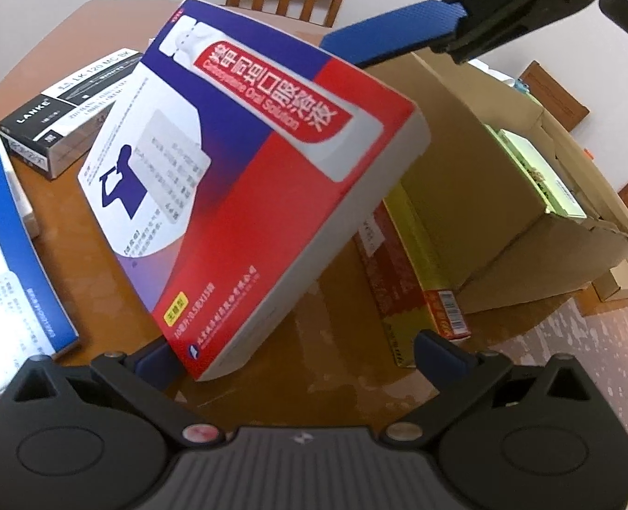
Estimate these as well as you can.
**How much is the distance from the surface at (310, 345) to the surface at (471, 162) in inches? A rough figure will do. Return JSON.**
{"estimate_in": 5}

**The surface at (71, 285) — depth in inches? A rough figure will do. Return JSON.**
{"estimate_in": 6}

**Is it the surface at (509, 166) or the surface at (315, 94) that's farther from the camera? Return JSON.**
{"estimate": "surface at (509, 166)"}

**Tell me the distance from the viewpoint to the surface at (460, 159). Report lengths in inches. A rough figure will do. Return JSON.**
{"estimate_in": 7}

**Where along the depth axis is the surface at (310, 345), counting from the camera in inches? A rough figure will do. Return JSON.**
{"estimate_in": 7}

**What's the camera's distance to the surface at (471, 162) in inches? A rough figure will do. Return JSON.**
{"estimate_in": 6}

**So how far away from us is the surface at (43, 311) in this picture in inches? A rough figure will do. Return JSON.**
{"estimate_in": 5}

